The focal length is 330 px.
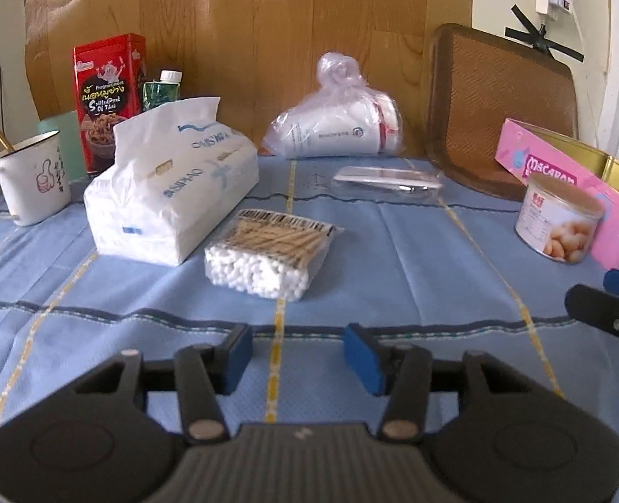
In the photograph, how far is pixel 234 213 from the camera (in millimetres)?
274

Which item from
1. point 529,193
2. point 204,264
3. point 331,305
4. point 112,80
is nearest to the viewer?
point 331,305

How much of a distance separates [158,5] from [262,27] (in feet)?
0.559

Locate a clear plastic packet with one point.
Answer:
(270,253)

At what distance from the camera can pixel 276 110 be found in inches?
18.66

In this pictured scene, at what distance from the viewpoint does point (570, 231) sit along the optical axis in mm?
212

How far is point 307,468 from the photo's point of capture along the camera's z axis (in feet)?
0.159

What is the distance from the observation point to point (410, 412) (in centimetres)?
6.2

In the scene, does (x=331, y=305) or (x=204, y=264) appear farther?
(x=204, y=264)

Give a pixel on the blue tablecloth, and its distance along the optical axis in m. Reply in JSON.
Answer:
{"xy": [406, 252], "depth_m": 0.234}

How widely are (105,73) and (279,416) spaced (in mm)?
411

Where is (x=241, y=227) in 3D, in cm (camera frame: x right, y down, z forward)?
(-4.5, -1.6, 21.0)

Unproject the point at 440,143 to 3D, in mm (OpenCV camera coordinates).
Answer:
(203, -168, 459)

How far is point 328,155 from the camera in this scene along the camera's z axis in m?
0.418

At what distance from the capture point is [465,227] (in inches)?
10.57

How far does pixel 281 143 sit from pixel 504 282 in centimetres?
31.0

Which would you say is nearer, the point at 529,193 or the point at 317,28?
the point at 529,193

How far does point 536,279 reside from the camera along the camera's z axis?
20.8 centimetres

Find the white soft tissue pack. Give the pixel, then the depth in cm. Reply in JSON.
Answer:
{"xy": [172, 190], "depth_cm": 20.1}

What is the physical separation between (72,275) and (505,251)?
343mm
